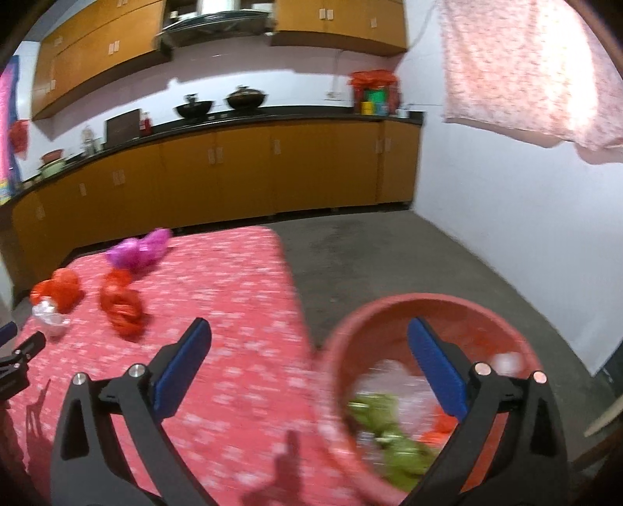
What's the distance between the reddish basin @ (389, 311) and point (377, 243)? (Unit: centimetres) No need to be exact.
120cm.

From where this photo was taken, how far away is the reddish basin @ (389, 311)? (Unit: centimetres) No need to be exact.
28cm.

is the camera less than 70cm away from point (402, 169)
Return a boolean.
False

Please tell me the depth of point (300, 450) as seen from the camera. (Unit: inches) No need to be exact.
5in.

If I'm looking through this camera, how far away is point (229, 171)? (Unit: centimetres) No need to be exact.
146cm.

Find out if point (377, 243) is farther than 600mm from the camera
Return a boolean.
True

